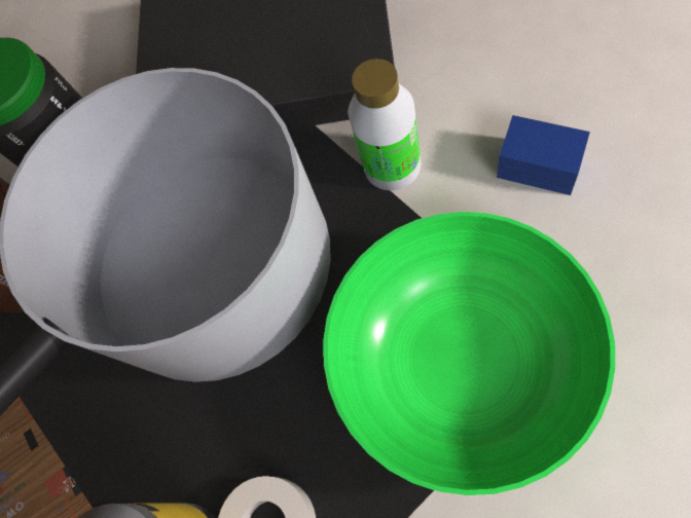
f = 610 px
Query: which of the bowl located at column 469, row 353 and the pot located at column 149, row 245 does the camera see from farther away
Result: pot
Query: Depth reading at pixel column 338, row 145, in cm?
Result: 52.2
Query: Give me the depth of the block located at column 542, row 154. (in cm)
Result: 44.9
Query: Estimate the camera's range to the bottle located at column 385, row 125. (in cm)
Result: 41.8
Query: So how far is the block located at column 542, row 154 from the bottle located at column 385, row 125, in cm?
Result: 12.3
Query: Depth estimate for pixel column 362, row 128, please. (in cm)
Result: 42.5
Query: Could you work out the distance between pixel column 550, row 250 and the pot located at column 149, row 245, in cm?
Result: 31.6
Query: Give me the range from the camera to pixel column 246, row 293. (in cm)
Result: 35.9
